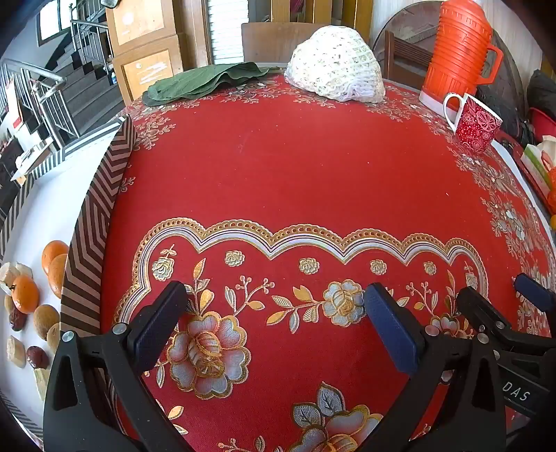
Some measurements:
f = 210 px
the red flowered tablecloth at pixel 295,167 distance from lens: 6.9in
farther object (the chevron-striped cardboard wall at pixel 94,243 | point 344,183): Point 344,183
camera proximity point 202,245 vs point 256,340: Point 256,340
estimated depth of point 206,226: 5.5in
